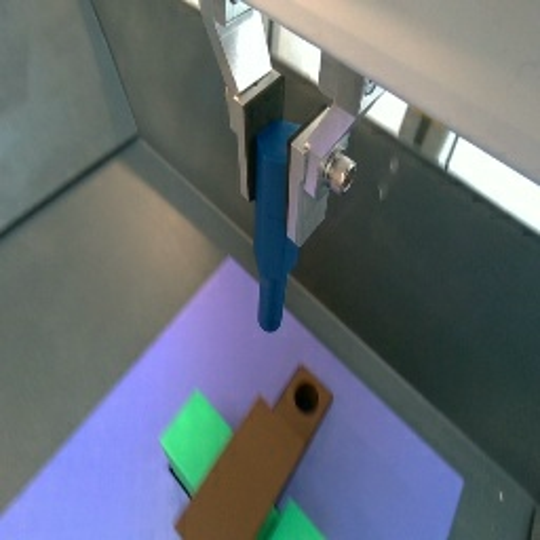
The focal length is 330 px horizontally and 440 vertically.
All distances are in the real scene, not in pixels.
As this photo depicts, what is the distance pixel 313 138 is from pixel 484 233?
200 mm

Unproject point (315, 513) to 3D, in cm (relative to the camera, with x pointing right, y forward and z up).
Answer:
(3.5, 22.0, -12.3)

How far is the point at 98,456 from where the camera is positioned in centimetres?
22.5

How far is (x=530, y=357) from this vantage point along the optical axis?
0.252m

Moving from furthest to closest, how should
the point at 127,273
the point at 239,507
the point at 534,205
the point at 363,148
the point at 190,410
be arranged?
the point at 127,273
the point at 363,148
the point at 534,205
the point at 190,410
the point at 239,507

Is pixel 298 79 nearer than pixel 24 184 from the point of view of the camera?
Yes

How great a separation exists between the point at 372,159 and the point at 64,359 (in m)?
0.312

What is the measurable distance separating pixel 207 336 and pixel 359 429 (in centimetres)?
13.1

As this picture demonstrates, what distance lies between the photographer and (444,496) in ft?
0.758

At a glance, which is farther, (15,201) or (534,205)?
(15,201)

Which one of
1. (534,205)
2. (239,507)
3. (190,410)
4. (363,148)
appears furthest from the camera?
(363,148)

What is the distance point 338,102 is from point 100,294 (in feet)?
1.018

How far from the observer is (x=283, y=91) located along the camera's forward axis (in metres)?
0.136

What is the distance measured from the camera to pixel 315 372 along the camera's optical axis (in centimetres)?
26.7

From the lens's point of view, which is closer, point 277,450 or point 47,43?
point 277,450

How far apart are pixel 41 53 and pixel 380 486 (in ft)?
1.622

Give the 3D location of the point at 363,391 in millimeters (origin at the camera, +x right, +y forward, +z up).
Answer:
(80, 262, -73)

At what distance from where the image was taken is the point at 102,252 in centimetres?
36.6

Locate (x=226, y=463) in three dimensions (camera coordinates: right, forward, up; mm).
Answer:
(-18, 157, -70)

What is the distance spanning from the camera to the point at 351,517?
0.724 ft

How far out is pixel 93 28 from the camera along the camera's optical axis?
427 mm

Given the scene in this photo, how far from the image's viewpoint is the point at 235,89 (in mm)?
125

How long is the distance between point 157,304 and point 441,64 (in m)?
0.321
